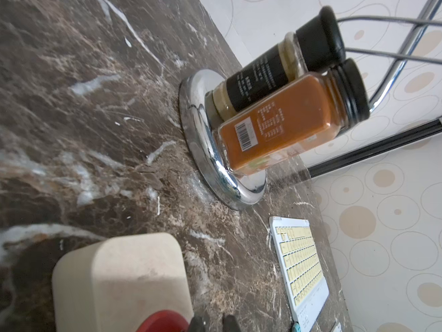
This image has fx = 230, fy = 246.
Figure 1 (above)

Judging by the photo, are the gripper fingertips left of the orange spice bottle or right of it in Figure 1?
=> left
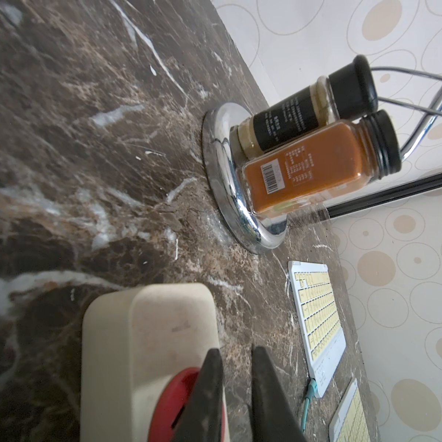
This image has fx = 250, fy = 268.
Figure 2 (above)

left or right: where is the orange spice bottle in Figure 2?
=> right
